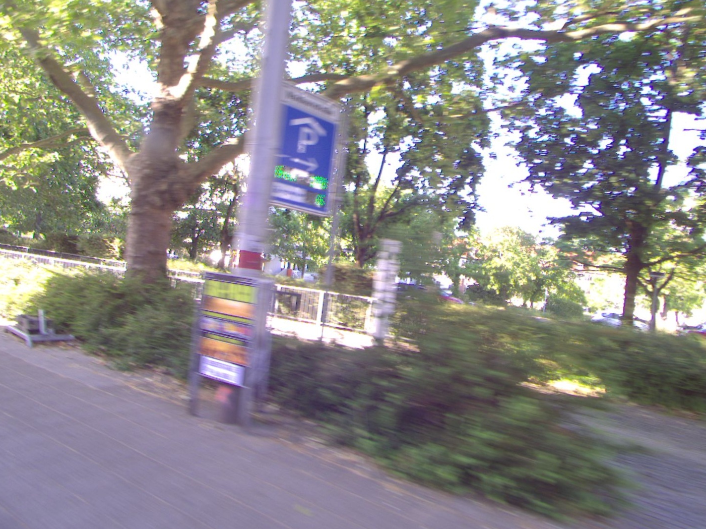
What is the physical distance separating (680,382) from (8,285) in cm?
1141

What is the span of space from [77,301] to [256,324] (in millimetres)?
4065

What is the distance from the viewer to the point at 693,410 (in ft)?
24.6

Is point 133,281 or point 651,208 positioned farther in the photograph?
point 651,208

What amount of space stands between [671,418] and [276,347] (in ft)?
20.5

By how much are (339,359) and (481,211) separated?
53.9ft

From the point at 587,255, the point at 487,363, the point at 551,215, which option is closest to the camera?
the point at 487,363

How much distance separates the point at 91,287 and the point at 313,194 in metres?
3.47

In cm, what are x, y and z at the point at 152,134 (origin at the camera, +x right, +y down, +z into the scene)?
(-298, -186, 751)

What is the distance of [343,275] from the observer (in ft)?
45.1

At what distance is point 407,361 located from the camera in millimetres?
4406

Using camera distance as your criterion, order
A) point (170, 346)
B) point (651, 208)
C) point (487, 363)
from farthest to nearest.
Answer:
point (651, 208) > point (170, 346) > point (487, 363)

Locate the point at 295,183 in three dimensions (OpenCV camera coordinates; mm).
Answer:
(-767, -1054, 6730)

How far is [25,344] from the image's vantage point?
6552 mm

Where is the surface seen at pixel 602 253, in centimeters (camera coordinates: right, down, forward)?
(1196, -49, 2314)

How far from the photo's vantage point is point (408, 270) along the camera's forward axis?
145 inches

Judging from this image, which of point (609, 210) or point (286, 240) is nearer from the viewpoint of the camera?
point (609, 210)

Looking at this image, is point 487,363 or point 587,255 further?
point 587,255

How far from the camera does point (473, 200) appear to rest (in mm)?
20095

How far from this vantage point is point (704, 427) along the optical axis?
684 cm

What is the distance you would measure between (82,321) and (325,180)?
148 inches

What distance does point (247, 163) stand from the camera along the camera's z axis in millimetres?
4315

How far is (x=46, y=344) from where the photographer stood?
6553mm
